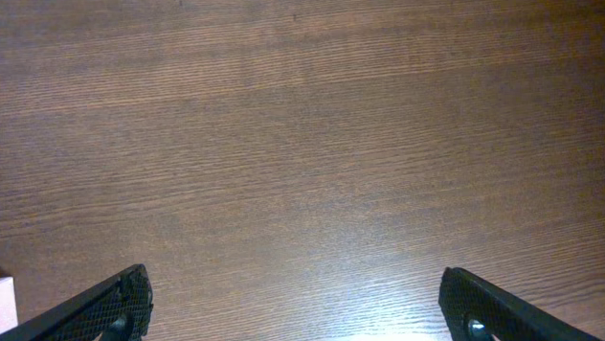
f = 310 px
Roughly how far is the point at (x=327, y=264) from the point at (x=365, y=125) in the actual scene? Answer in a sentence. It's about 0.144 meters.
Depth to the point at (x=483, y=212), please. Answer in a sentence. I'd say 0.333 meters.
Work out which of the point at (x=206, y=123) and the point at (x=458, y=289) is closer to the camera. Answer in a sentence. I'd say the point at (x=458, y=289).
what is distance of the point at (x=95, y=48) to the camera
Tell me briefly. Looks like 0.282 meters.
Give the depth of the point at (x=365, y=125) relative to the camera. Tell me briefly. Somewhere near 0.318 meters.
what is distance of the point at (x=15, y=306) to the camera
Tell me briefly. 0.262 meters from the camera.
What's the depth of the point at (x=327, y=264) in this frame? Tell me briefly. Looks like 0.305 meters.
